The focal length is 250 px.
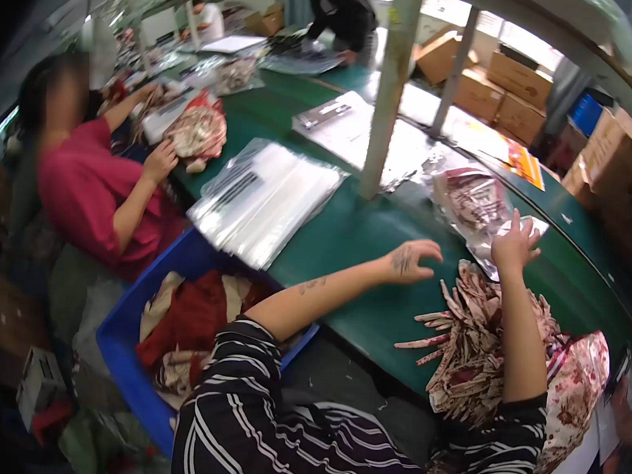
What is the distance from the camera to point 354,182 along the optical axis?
0.665 metres

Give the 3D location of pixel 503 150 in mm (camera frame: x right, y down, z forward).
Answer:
(760, -367, 779)

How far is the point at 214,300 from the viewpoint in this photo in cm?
73.6

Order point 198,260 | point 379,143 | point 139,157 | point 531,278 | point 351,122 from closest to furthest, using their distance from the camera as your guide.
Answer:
point 379,143 → point 531,278 → point 351,122 → point 198,260 → point 139,157

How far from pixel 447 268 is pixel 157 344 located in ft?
2.785

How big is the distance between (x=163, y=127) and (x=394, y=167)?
0.888m

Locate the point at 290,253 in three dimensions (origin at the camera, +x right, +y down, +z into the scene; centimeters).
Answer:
(-6.0, 3.8, 60.2)

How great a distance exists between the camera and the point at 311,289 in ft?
1.345

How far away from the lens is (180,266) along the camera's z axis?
0.825m

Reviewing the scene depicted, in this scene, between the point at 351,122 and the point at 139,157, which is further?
the point at 139,157

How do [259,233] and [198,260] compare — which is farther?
[198,260]

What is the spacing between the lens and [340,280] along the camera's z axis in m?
0.417

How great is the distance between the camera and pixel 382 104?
16.23 inches

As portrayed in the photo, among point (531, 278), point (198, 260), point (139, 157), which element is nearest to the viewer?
point (531, 278)

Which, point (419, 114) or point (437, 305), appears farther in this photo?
point (419, 114)

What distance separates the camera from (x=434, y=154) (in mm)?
756

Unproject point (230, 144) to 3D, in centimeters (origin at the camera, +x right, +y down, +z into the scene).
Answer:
(-31.3, -33.1, 83.0)

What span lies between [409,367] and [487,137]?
932mm

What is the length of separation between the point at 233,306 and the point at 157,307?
0.255 meters

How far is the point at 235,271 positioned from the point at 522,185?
1.109 metres

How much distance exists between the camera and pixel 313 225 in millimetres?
614

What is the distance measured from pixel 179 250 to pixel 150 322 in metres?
0.277

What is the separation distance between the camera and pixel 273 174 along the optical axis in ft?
2.150
